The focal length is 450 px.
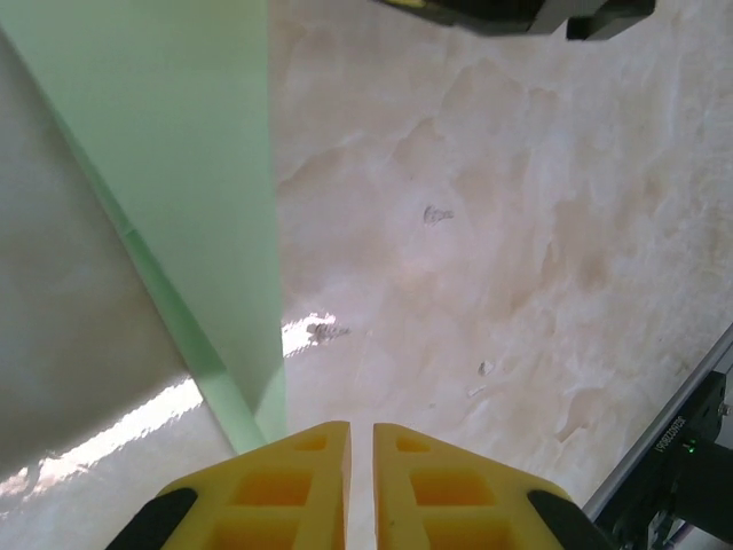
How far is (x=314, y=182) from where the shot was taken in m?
0.120

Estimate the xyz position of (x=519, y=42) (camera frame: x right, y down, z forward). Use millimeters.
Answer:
(57, -83, 158)

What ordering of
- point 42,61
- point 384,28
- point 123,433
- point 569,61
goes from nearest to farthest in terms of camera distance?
point 42,61 → point 123,433 → point 384,28 → point 569,61

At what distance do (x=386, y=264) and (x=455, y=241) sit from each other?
0.031m

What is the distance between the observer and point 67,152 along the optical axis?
0.086m

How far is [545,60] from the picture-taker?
0.169 metres

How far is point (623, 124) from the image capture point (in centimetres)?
21.3

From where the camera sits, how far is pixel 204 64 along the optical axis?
0.098 metres

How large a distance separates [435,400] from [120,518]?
0.348ft

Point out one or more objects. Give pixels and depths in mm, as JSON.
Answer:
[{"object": "paper", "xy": [194, 172], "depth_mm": 101}, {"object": "dark rail", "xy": [687, 435], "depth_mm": 329}]

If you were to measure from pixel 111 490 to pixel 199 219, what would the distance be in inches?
2.61

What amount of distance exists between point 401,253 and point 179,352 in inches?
2.83

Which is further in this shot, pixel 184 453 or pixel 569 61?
pixel 569 61

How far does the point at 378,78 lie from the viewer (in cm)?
12.6

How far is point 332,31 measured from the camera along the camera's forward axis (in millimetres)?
115

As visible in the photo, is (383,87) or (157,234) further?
(383,87)

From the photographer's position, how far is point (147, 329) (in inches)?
4.01

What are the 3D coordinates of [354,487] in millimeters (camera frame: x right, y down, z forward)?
(-2, 70, 151)
